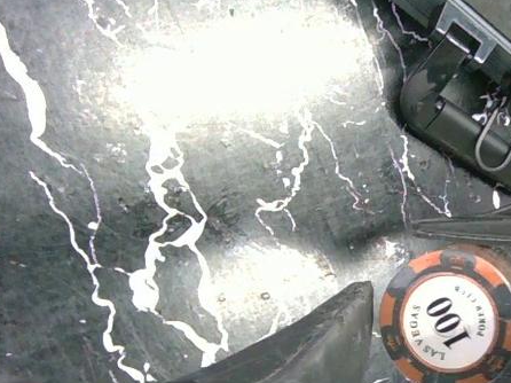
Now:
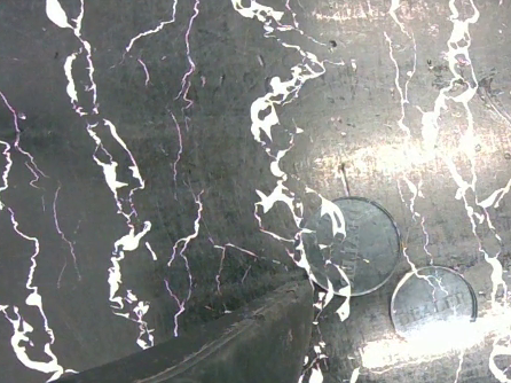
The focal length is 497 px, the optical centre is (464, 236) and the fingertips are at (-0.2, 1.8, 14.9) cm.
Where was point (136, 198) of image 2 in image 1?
out of view
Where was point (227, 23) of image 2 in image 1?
out of view
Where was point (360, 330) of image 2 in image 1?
out of view
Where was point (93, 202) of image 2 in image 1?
out of view
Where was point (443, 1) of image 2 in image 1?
[125, 107]
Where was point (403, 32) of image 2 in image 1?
[67, 167]
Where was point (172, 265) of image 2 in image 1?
out of view
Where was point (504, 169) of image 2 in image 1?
[263, 312]
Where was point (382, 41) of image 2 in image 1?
[31, 189]
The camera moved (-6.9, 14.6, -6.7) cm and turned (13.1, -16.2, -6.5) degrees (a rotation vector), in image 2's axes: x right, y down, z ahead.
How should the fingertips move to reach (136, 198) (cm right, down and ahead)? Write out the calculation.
In image 1: out of view, so can't triangulate
Depth by eye ≈ 28.8 cm
Right of the camera ≈ -19.2 cm
Down from the camera ≈ -2.2 cm
From the fingertips = (right, down, depth) − fingertips = (-19.2, -2.2, 28.8) − (-0.2, 1.8, 14.9) = (-19.0, -4.0, 13.9) cm
Between the fingers? no
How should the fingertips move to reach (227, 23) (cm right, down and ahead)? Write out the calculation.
In image 1: out of view, so can't triangulate
Depth by eye ≈ 30.5 cm
Right of the camera ≈ -14.7 cm
Down from the camera ≈ -13.2 cm
From the fingertips = (right, down, depth) − fingertips = (-14.7, -13.2, 30.5) − (-0.2, 1.8, 14.9) = (-14.5, -15.0, 15.6) cm
Between the fingers? no
